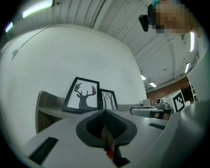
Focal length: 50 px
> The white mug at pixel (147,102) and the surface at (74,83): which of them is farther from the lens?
white mug at pixel (147,102)
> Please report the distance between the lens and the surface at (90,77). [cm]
33.1
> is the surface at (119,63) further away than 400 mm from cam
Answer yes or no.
Yes.
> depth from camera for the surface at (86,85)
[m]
0.269
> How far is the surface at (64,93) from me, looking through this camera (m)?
0.225
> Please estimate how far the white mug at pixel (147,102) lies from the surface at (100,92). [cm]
48.8
